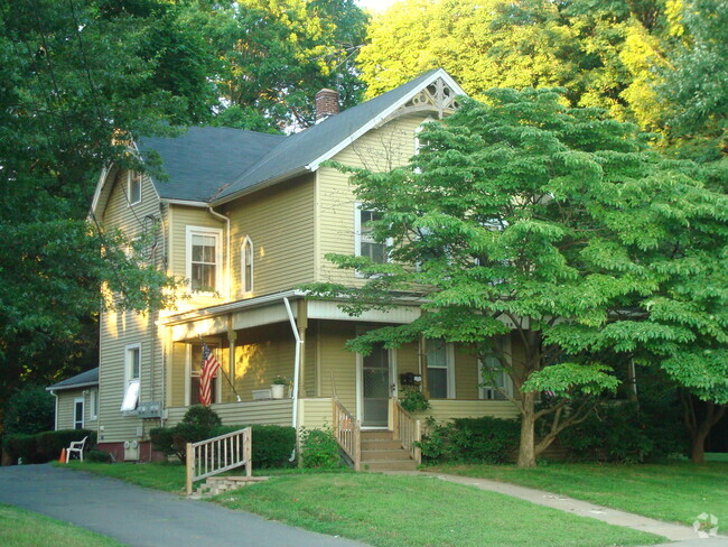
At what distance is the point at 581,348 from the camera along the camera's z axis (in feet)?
56.8

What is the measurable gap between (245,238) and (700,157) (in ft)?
37.6

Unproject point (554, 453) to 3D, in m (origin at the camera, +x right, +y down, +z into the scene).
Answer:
(4.67, 4.40, 23.28)

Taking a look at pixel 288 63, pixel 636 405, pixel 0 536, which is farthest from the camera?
pixel 288 63

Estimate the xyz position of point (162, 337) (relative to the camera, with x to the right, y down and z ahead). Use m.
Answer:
(-5.36, 1.72, 25.36)

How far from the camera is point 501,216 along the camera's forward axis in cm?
1914

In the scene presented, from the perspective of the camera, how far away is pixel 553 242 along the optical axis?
19266 millimetres

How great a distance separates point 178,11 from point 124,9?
2.61 m

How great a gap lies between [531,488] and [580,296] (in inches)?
148

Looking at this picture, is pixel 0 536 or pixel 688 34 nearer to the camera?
pixel 0 536

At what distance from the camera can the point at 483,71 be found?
34.9 metres

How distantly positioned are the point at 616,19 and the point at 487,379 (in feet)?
58.4

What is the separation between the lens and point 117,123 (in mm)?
17203

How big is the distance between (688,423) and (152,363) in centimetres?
1407

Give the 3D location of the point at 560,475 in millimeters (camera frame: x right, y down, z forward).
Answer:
(3871, 3981, 18734)

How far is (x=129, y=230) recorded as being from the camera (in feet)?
89.8

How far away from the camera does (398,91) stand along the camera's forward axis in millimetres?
24406

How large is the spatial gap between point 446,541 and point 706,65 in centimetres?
1442

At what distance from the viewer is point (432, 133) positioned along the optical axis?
18922 millimetres

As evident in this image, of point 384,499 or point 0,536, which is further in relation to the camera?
point 384,499

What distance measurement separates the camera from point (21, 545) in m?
11.1

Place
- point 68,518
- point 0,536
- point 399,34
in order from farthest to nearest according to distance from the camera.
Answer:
point 399,34 > point 68,518 > point 0,536

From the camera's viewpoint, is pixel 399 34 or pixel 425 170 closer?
pixel 425 170
